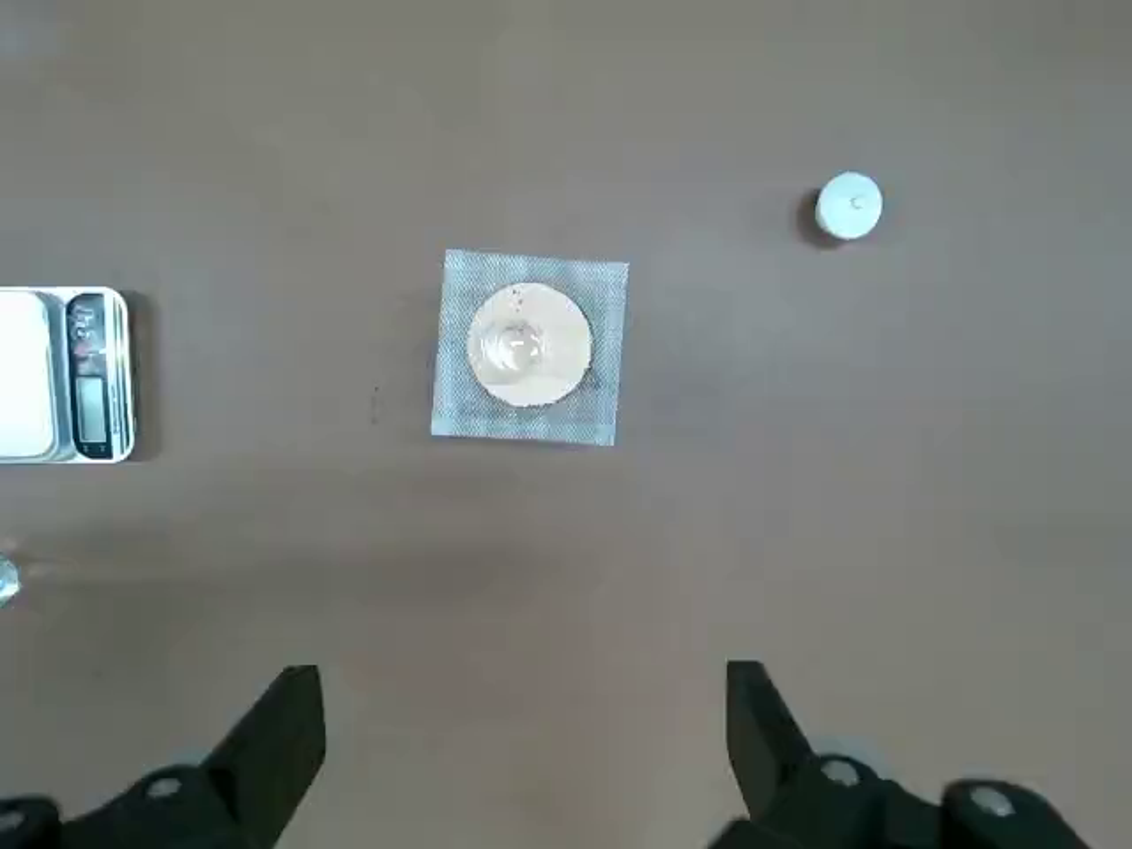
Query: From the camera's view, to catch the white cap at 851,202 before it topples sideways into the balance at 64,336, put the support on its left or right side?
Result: left
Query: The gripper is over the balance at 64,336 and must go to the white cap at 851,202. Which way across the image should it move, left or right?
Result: right
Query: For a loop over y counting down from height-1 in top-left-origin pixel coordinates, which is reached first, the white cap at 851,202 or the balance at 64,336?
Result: the balance
